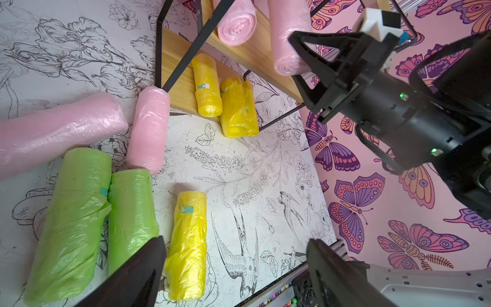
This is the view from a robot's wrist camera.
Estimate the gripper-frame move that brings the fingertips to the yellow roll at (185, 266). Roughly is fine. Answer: Left: 74 millimeters, down: 158 millimeters, forward: 85 millimeters.
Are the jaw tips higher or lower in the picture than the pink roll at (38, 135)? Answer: Lower.
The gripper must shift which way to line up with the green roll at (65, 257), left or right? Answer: Left.
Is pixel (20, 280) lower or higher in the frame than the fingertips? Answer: Lower.
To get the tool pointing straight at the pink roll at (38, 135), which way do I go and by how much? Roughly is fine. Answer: Left: 213 millimeters, up: 18 millimeters.
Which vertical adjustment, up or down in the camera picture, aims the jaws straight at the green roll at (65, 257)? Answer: Down.
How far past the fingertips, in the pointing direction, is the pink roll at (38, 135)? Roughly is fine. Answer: 108 millimeters.
